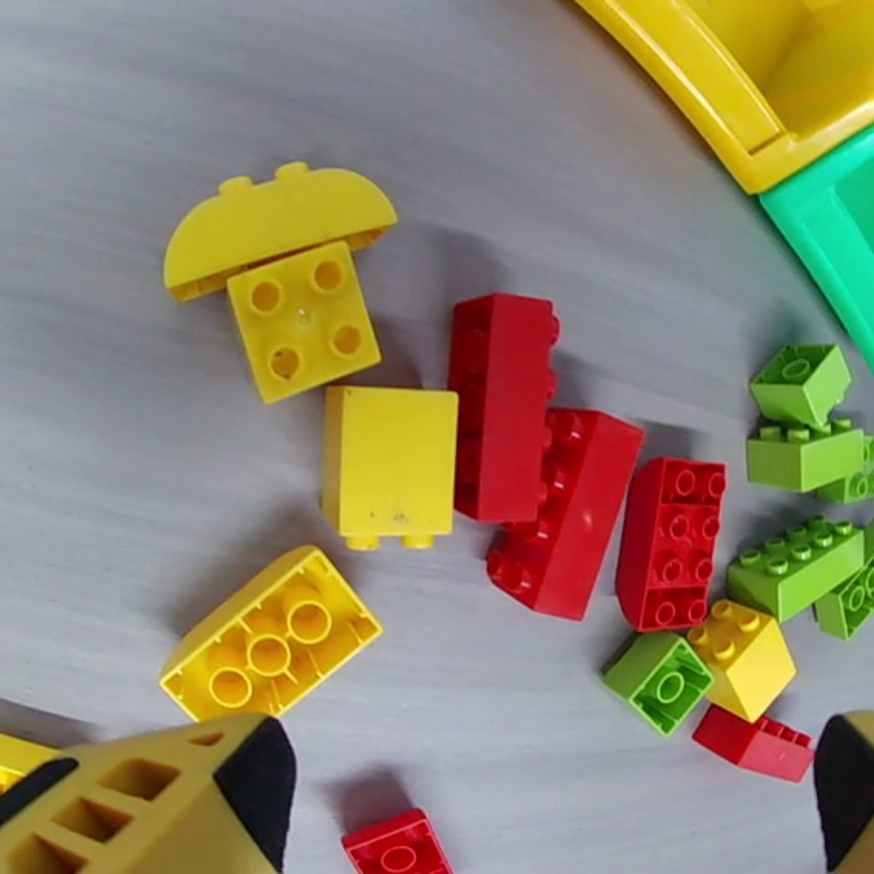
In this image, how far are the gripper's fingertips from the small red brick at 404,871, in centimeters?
14.9 cm
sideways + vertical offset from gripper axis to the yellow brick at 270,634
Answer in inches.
left 3.0 in, then down 1.4 in
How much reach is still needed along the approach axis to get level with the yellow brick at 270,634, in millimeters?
66 mm
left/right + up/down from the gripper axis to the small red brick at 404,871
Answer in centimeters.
left 4.8 cm, then down 13.4 cm
